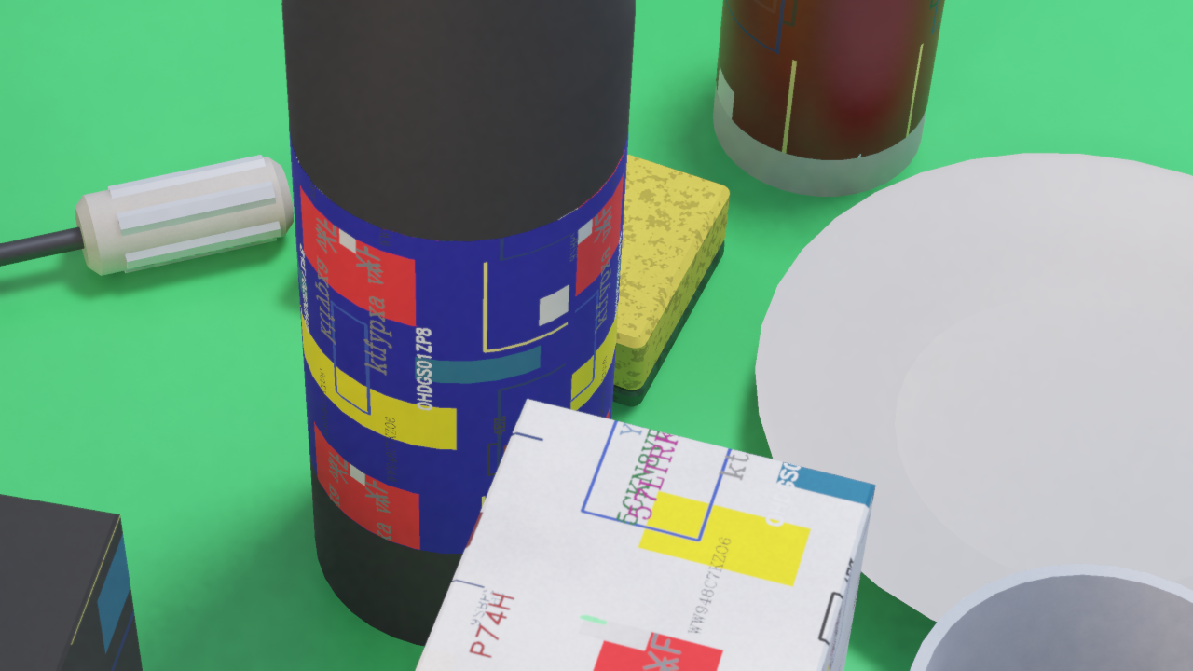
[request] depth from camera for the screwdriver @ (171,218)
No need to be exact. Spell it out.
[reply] thirty-one inches
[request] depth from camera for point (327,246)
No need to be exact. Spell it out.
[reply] twenty-five inches
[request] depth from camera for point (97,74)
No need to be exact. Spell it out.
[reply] thirty-four inches
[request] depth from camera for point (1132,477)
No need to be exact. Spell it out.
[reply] thirty inches
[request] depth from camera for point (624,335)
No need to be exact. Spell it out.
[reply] thirty inches
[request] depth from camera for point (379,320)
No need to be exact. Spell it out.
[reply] twenty-five inches
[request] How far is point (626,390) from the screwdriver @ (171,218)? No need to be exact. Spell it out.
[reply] five inches
